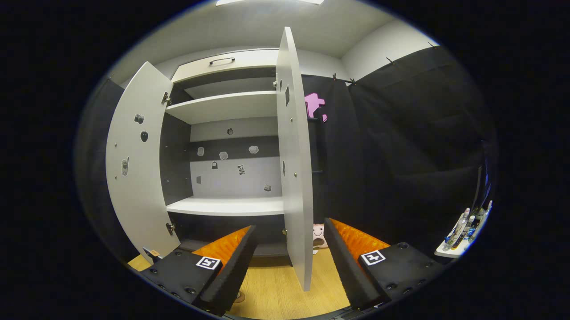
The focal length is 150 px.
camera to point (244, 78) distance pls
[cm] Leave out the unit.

46.1

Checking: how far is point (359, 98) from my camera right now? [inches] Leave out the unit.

36.9

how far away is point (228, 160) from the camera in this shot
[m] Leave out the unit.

0.675

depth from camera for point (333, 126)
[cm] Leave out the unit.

93.4

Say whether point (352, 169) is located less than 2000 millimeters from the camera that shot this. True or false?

true

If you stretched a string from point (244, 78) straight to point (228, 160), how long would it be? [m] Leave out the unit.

0.449

